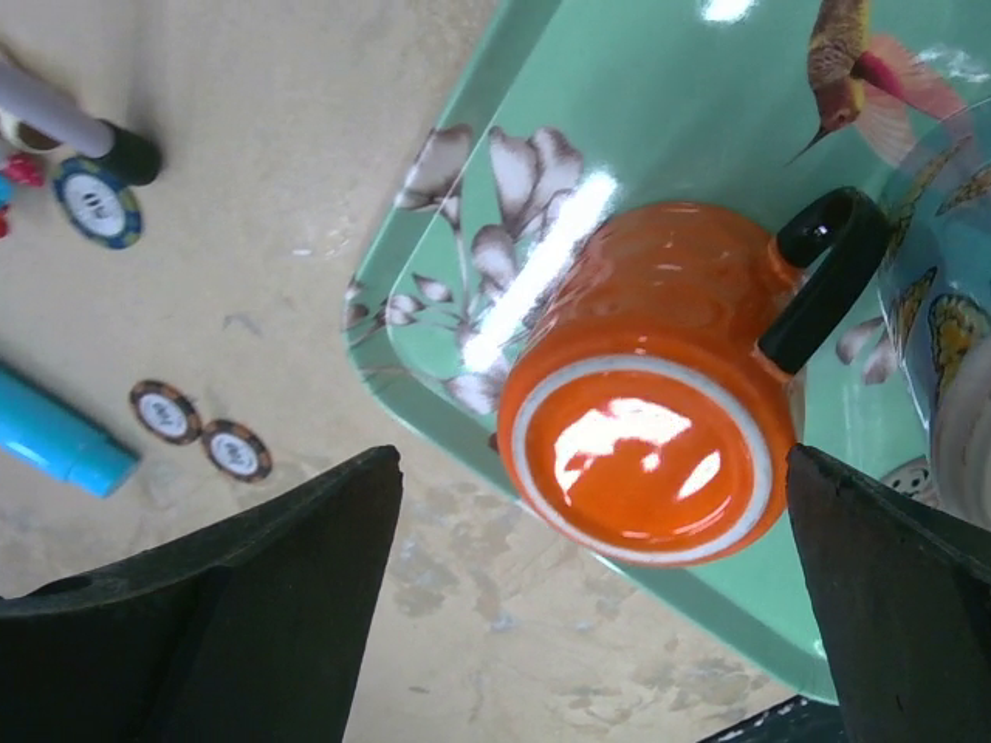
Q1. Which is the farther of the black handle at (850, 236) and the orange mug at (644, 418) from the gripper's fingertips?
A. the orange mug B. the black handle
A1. B. the black handle

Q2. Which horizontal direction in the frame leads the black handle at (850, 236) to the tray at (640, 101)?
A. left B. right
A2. A. left

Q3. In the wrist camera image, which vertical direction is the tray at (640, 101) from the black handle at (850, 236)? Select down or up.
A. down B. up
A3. B. up

